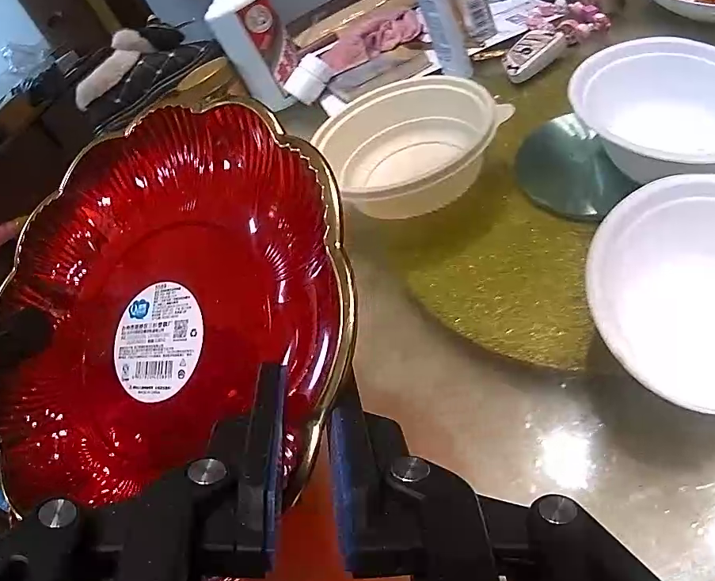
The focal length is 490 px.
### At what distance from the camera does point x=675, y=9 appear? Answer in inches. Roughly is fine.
around 15 inches

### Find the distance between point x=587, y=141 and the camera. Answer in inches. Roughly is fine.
around 13 inches

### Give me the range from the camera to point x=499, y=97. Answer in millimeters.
around 408 millimeters

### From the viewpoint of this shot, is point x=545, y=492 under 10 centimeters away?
nope

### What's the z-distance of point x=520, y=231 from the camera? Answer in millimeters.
around 313 millimeters

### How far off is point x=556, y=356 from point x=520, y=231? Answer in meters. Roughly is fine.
around 0.10 meters

